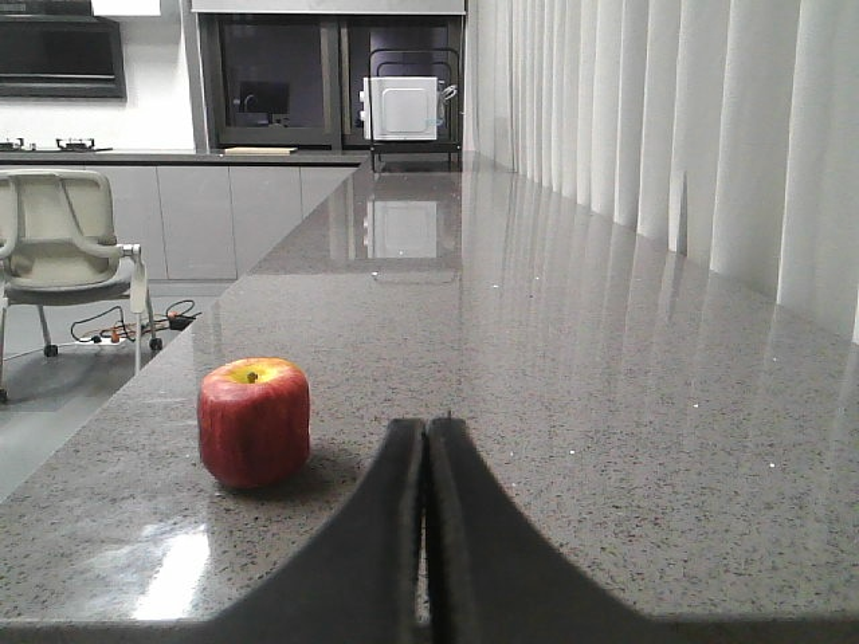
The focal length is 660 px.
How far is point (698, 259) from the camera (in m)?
1.044
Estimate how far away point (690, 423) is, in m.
0.476
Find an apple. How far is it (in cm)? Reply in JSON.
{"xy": [255, 399], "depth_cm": 37.2}
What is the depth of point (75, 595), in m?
0.297
